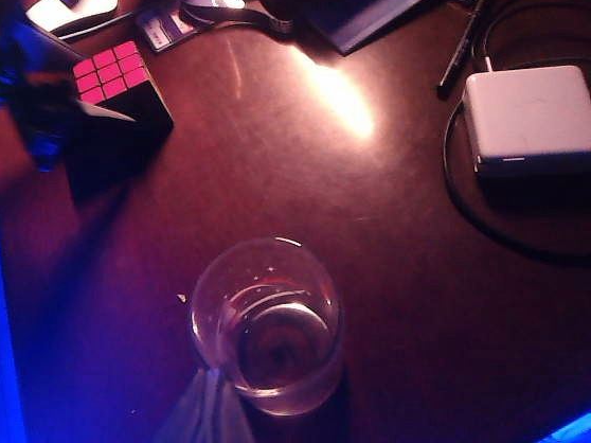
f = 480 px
Forward gap along the tool axis between gripper tips and the white power adapter?

The fingertips would draw level with the white power adapter after a forward move of 0.26 metres.

What's the forward offset of the cup @ x=267, y=315 from the fingertips along the tool axis?

The axial distance from the jaws to the cup @ x=267, y=315 is 0.16 metres.

How far do the fingertips need to slide left or right to match up with the cup @ x=267, y=315?

The arm's lateral step to align the jaws with the cup @ x=267, y=315 is 0.01 metres right.

Does the white power adapter lie on the left-hand or right-hand side of the gripper?

To reach the white power adapter, the hand has to go right.

